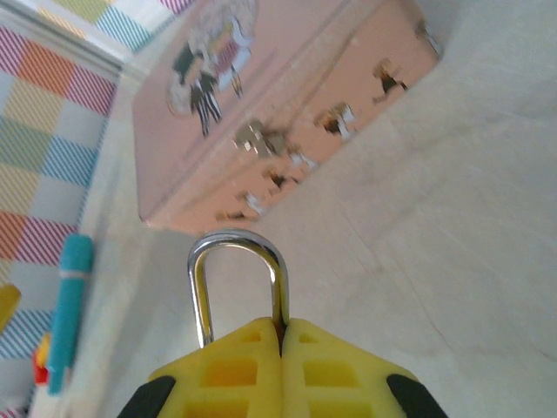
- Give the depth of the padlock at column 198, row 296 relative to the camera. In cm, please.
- approx. 10.2 centimetres
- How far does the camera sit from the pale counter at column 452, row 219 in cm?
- approx. 19.3 centimetres
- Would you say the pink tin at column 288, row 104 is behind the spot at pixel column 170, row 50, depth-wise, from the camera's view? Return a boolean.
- false
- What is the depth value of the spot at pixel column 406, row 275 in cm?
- approx. 20.4 centimetres
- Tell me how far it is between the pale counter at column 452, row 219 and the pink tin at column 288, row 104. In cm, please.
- approx. 11.9 centimetres
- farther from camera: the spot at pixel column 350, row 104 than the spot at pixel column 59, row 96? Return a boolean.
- false
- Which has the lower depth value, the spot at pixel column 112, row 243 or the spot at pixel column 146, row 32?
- the spot at pixel column 112, row 243
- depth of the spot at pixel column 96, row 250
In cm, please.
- approx. 56.3 centimetres
